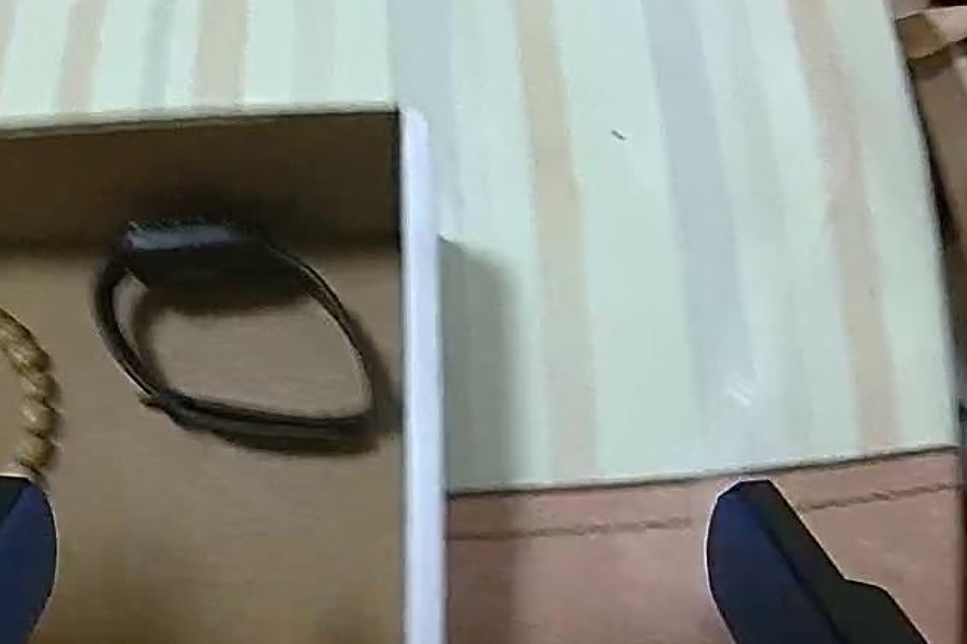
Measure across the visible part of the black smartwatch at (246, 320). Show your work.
Real size ≈ 5.2 cm
Edge pixels: (214, 434), (270, 240)
Size in pixels = √((270 - 214)² + (434 - 240)²) = 202 px
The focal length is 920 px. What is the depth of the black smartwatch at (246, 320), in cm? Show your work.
Distance = focal length × real size / size in pixels = 920 × 5.2 / 202 = 23.7 cm
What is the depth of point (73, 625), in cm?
21.5
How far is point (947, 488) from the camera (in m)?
0.21
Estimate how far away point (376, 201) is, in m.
0.22
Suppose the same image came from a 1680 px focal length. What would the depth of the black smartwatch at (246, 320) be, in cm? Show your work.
Distance = focal length × real size / size in pixels = 1680 × 5.2 / 202 = 43.2 cm
